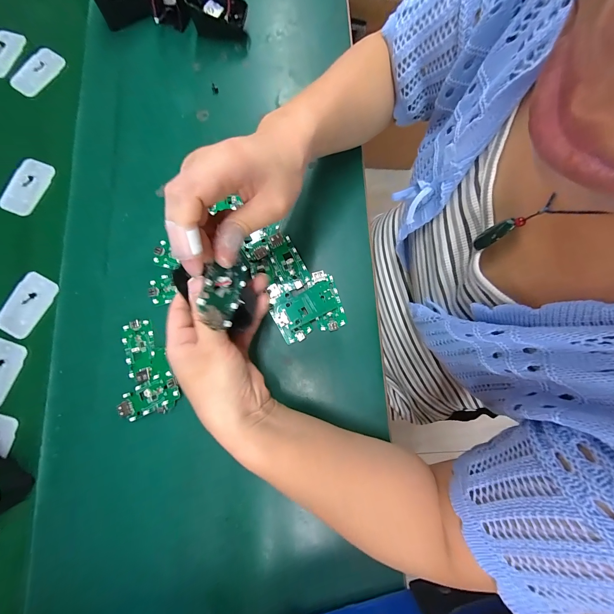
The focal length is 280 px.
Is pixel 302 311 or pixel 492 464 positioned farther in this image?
pixel 302 311

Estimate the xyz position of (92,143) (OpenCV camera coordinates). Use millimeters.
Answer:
(-252, -193, 328)

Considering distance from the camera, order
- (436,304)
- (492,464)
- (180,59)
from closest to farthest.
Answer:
1. (492,464)
2. (436,304)
3. (180,59)

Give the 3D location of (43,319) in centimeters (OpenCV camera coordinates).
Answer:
(-29.2, 1.4, 30.9)

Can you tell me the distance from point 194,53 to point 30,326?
0.386 meters

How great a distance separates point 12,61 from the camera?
14.81 inches

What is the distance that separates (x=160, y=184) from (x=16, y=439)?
0.313m

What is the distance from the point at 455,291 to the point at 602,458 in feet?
0.431

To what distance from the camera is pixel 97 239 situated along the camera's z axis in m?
0.317

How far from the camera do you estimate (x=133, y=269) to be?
31.0cm

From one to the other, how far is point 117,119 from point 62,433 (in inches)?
14.01

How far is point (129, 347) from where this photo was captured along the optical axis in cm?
29.4

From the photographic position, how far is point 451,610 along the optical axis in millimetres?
219

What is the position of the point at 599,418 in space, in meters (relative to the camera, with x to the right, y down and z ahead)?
(0.138, 0.053, 0.132)

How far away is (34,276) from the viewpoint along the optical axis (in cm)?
31.7

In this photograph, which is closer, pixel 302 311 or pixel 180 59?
pixel 302 311

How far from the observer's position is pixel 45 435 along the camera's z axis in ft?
0.918

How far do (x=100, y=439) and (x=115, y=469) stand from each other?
3.4 cm

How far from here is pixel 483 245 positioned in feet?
0.651

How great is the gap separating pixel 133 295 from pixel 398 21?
0.363 metres

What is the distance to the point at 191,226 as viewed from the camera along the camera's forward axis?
0.144 meters

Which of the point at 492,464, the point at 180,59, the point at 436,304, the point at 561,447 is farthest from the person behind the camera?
the point at 180,59

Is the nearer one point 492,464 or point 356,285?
point 492,464
